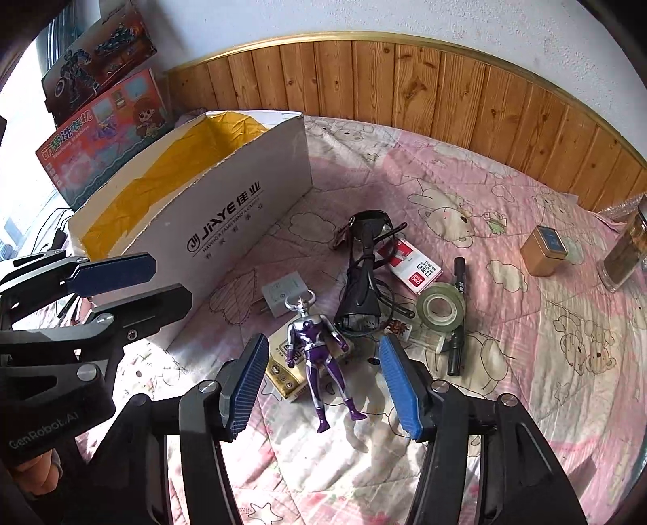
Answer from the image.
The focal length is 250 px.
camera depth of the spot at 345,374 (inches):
8.1
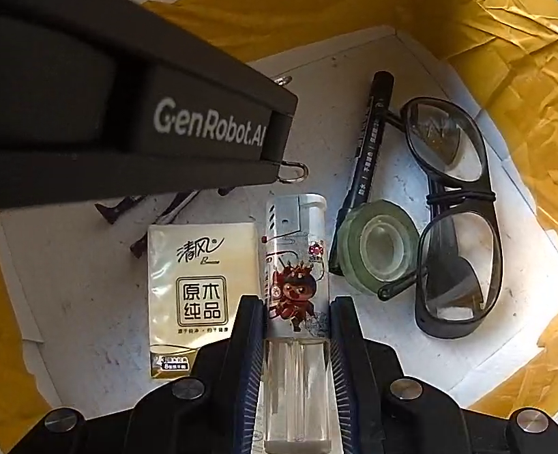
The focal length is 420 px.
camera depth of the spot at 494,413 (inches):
5.6
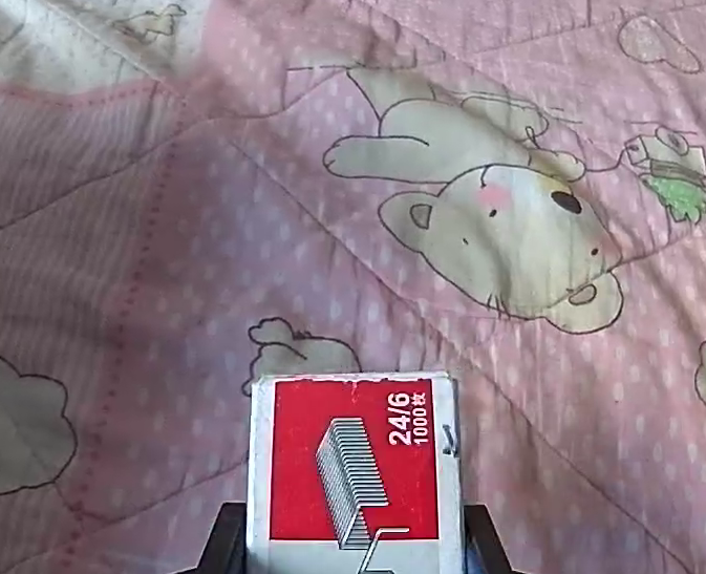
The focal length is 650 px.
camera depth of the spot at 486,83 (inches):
10.3
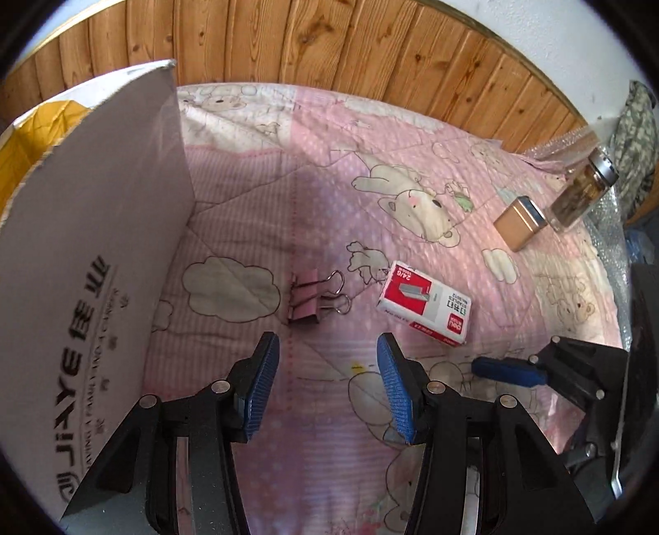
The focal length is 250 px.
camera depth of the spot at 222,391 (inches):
2.9
